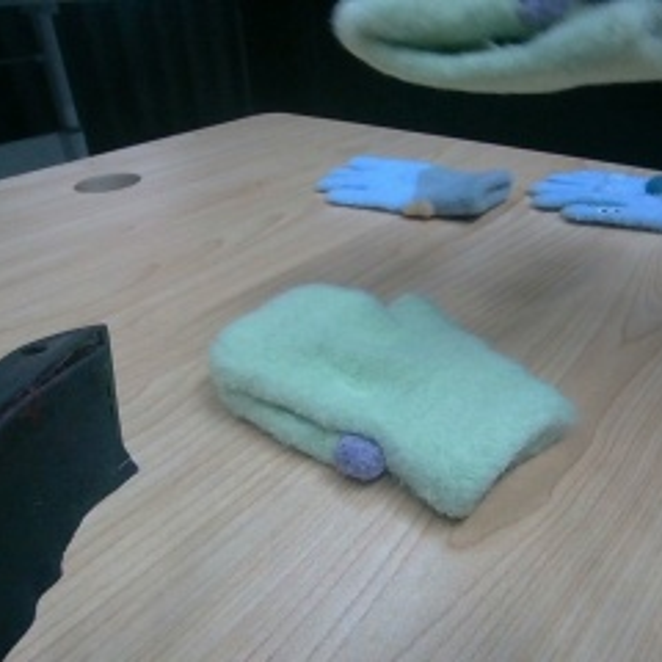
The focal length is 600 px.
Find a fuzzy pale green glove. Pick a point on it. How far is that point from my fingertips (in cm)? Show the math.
Where the fingertips would meet: at (404, 371), depth ≈ 11.4 cm
Fuzzy pale green glove: at (359, 376), depth ≈ 20.0 cm
Forward = object depth − fingertip depth = 20.0 − 11.4 = 8.6 cm
Right of the fingertips ≈ -0.7 cm
Down from the fingertips ≈ 0.7 cm
Straight-line distance = √(forward² + right² + down²) = √(8.6² + (-0.7)² + 0.7²) = 8.7 cm
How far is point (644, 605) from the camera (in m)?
0.14
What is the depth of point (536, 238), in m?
0.33
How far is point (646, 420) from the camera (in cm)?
20.0
